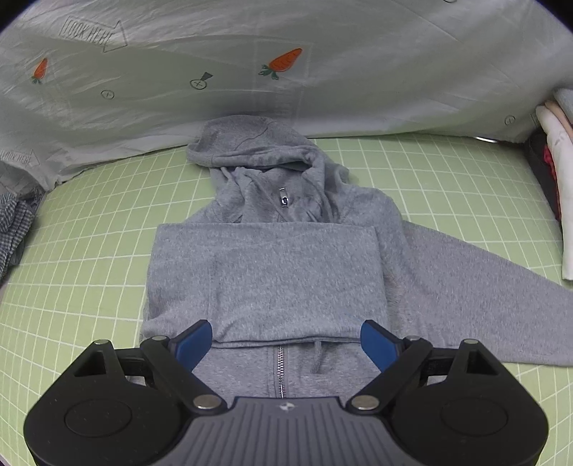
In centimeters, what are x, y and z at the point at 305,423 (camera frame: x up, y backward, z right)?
(-3.8, -5.4, 0.4)

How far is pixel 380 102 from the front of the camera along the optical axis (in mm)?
350

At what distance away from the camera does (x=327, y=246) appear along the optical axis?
27.7 centimetres

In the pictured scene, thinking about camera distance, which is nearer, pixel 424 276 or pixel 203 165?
pixel 424 276

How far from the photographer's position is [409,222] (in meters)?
0.313

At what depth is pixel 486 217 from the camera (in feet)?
1.024

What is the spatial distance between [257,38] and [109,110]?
0.321m

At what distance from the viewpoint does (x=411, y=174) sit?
36.2cm

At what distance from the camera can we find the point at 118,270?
0.319m

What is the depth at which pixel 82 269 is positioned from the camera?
1.076 feet

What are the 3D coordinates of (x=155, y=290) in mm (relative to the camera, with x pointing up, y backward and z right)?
(-34, -277, -151)

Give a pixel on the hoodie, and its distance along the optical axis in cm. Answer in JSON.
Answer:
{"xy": [272, 272], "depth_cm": 28.3}

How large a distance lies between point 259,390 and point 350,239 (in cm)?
17.8

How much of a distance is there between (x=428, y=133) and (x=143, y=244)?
0.526 metres

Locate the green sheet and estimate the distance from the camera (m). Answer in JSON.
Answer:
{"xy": [90, 258], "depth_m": 0.337}

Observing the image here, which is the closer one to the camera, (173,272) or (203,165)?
(173,272)

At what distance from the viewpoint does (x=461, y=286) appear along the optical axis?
0.264 metres

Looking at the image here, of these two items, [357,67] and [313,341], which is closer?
[313,341]

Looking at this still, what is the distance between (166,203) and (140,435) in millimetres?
385
